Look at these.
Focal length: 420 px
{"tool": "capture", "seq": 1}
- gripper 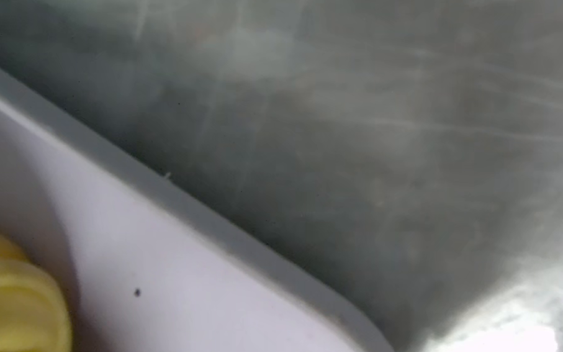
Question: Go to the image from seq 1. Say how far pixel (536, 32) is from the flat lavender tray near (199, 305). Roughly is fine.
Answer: 4 inches

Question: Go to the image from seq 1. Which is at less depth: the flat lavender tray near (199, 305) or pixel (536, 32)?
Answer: Pixel (536, 32)

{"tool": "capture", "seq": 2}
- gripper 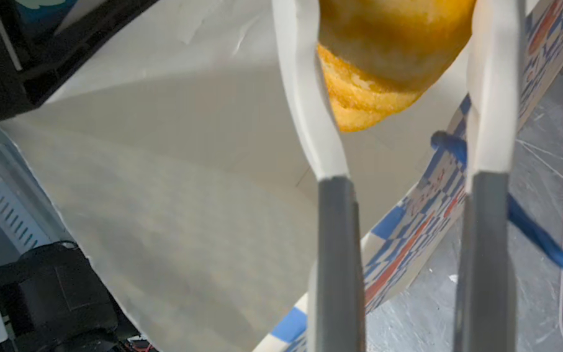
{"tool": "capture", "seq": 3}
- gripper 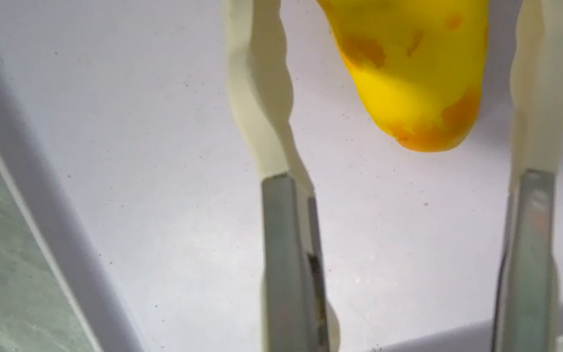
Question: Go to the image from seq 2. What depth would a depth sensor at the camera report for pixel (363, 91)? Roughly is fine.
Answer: 5 inches

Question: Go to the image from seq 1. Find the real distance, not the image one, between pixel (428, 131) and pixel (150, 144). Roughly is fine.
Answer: 3 inches

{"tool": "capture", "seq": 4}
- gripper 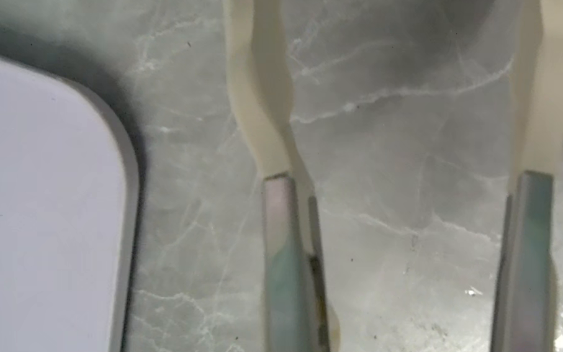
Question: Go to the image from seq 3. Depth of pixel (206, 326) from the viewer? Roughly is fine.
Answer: 8 inches

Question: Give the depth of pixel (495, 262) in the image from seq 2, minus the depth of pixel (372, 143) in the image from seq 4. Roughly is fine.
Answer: -3 inches

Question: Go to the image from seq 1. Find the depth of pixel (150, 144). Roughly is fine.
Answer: 5 inches

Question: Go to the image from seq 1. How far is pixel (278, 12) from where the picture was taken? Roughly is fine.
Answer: 4 inches

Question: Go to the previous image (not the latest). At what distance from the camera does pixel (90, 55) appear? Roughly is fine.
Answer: 7 inches

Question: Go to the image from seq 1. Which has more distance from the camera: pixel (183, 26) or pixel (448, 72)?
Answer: Pixel (183, 26)

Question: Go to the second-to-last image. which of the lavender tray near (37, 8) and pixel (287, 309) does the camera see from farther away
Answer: The lavender tray near (37, 8)

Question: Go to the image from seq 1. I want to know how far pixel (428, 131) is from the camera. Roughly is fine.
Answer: 3 inches

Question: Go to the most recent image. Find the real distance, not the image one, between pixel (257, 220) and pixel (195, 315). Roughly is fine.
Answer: 2 inches

